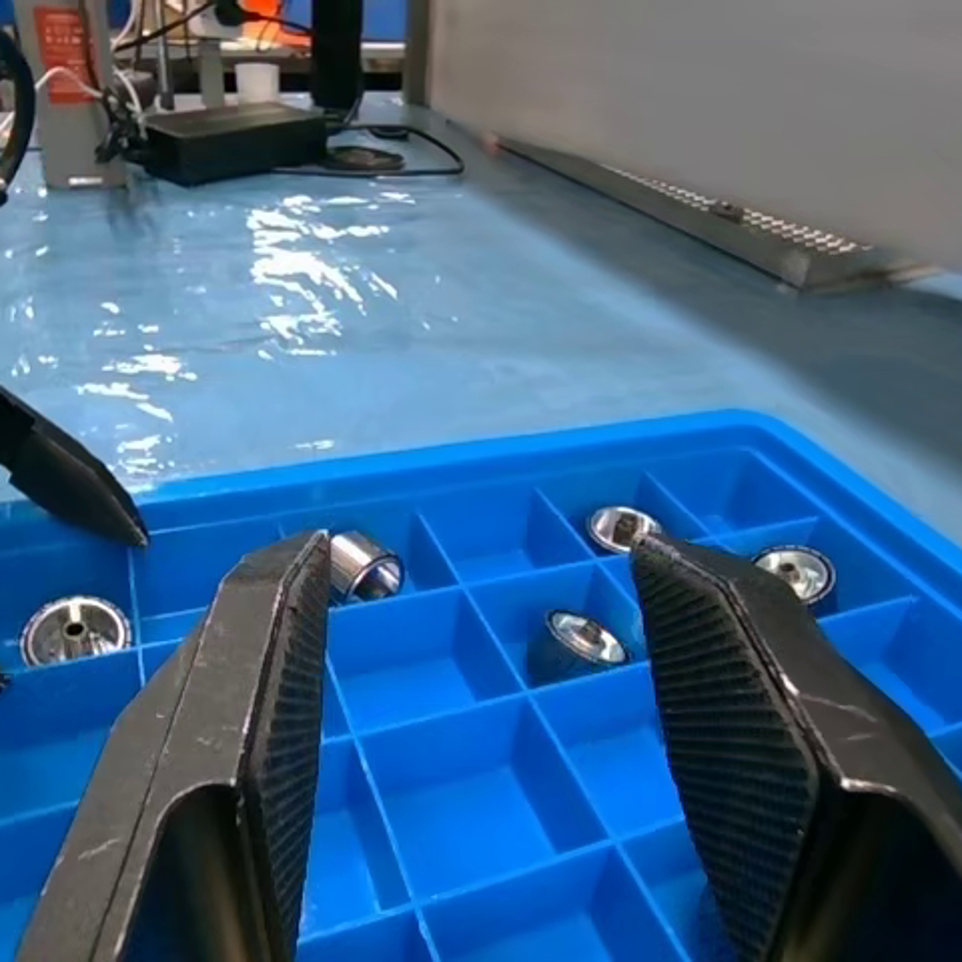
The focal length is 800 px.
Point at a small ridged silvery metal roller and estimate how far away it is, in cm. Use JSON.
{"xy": [574, 646], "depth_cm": 25.3}
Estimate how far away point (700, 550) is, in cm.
9.2
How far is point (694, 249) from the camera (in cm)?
72.7
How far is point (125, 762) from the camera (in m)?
0.065
